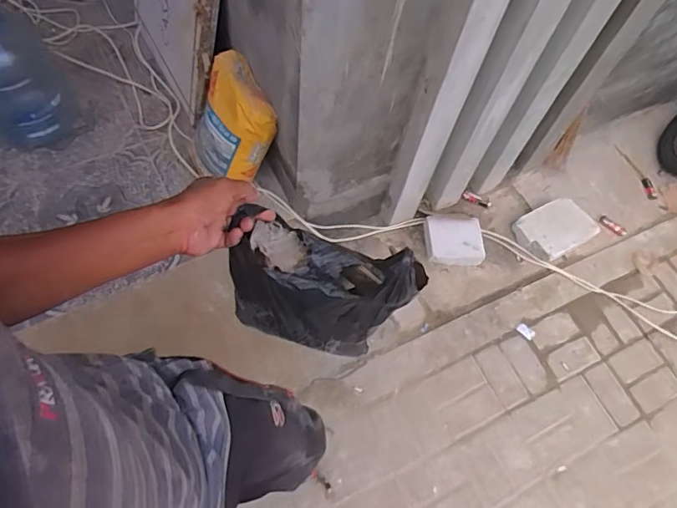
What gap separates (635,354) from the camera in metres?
1.57

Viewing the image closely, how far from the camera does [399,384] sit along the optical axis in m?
1.48

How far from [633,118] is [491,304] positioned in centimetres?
106.8

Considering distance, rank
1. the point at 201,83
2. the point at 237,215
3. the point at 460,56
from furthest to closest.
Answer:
the point at 201,83, the point at 460,56, the point at 237,215

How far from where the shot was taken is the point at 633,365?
155.3 centimetres

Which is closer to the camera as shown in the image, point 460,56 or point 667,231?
point 460,56

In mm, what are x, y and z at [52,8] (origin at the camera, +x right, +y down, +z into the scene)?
(-1036, -887, 1712)

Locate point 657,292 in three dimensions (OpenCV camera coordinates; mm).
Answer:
(1119, 136, 1662)

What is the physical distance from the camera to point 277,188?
1.60 meters

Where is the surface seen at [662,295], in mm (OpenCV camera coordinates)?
(1134, 145, 1658)

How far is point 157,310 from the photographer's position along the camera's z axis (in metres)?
1.34

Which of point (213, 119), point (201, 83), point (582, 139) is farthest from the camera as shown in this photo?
point (582, 139)

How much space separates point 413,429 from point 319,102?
3.216 ft

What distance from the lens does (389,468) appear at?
1.37 m

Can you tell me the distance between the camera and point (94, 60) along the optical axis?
5.443ft

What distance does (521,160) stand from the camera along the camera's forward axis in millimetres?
1694

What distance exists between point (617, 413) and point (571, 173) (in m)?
0.92

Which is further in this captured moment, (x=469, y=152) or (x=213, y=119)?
(x=469, y=152)

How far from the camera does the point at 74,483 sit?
222mm

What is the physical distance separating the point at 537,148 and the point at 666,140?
0.65 m

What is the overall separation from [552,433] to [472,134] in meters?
0.95

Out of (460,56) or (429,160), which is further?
(429,160)

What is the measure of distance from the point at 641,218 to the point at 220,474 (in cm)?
185.3
